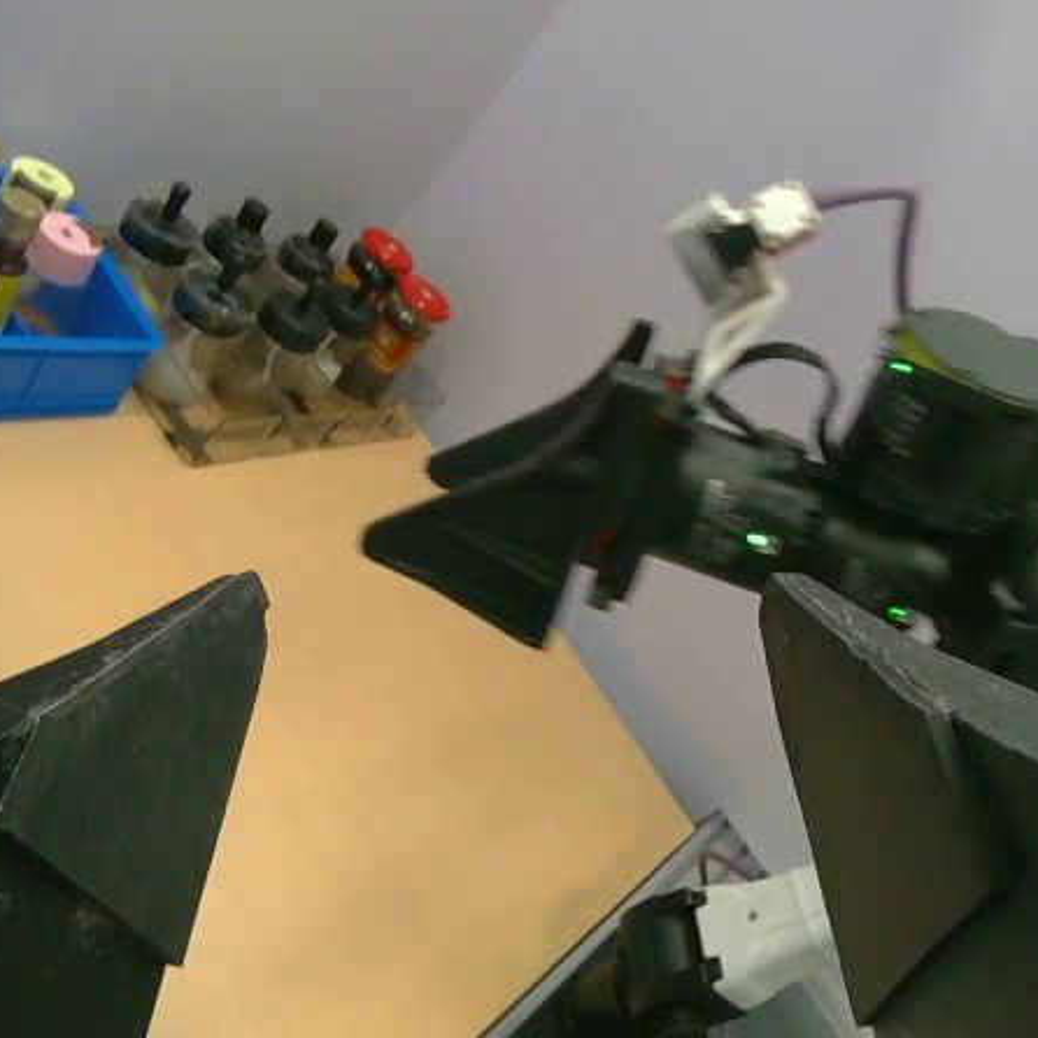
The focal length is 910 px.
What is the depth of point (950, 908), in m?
0.085
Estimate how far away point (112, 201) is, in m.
0.802
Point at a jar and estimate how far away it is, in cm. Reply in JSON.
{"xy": [203, 317], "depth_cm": 73.1}
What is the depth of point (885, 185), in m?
0.756
